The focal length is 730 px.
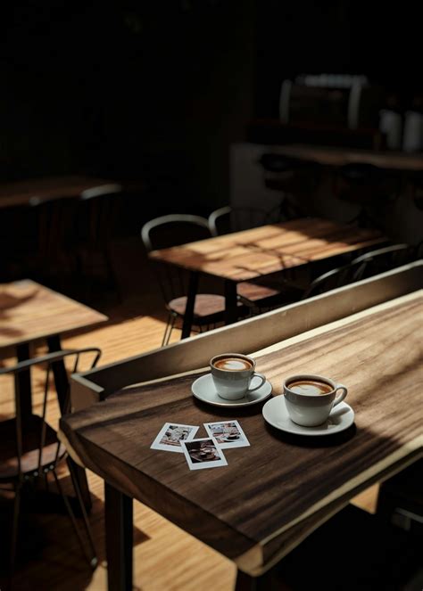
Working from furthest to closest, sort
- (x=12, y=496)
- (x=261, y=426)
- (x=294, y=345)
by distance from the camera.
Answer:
(x=12, y=496) > (x=294, y=345) > (x=261, y=426)

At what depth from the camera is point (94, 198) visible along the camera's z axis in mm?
5363

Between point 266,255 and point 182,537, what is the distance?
1716mm

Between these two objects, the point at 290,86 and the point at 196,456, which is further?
the point at 290,86

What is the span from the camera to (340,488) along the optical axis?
4.76 ft

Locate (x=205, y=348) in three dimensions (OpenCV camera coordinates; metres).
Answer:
(-0.02, 0.15, 2.09)

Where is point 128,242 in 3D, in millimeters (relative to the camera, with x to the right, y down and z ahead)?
(-858, -547, 7609)

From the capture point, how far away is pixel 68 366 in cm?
425

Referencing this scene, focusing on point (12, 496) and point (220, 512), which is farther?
point (12, 496)

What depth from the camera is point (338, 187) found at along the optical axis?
6.70 meters

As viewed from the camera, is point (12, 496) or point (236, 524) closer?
point (236, 524)

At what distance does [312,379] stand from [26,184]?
15.8ft

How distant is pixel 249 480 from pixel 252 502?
3.1 inches

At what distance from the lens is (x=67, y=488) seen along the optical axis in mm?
3021

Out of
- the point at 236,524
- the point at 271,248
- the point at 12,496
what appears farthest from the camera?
the point at 271,248

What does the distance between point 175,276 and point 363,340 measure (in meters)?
4.21

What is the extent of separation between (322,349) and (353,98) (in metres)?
5.26

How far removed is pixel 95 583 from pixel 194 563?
0.34 metres

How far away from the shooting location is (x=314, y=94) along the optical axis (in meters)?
7.25

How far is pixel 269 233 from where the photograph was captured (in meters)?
4.46

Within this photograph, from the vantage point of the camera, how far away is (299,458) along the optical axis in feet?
5.13

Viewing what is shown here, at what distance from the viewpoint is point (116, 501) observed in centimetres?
179

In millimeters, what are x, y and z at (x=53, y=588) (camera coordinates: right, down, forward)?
(-527, 982, 2449)
